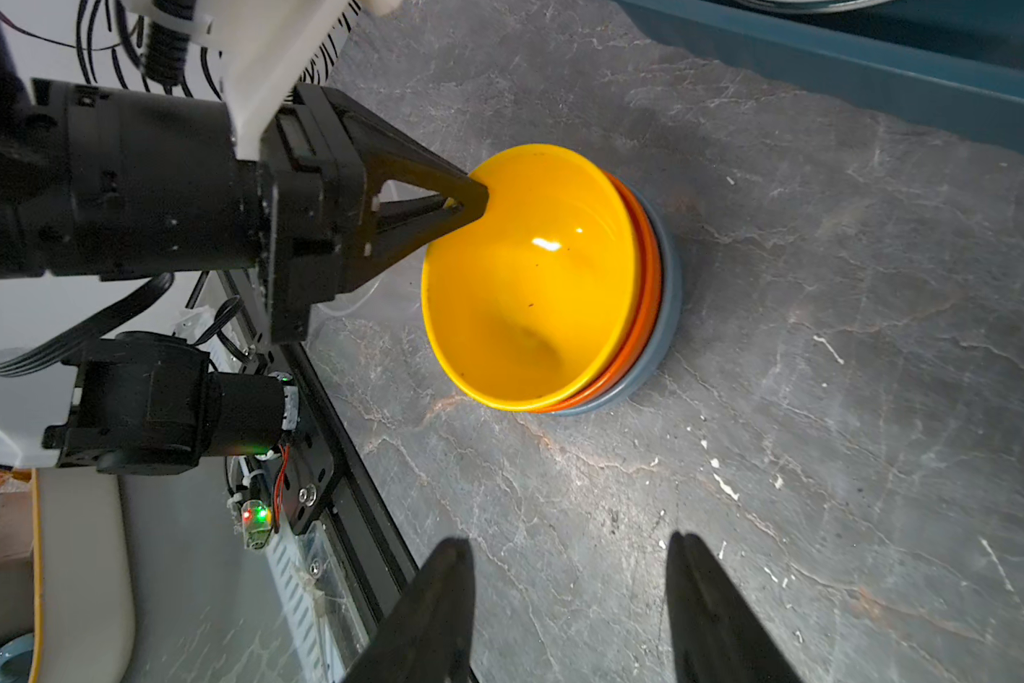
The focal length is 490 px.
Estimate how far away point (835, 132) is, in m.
0.228
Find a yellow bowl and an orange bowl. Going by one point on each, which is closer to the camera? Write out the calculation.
Yellow bowl: pixel (531, 282), depth ≈ 26.7 cm
Orange bowl: pixel (651, 267), depth ≈ 20.9 cm
Comparison: 20.9 < 26.7
Answer: orange bowl
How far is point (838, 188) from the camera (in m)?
0.221
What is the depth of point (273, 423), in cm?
40.1
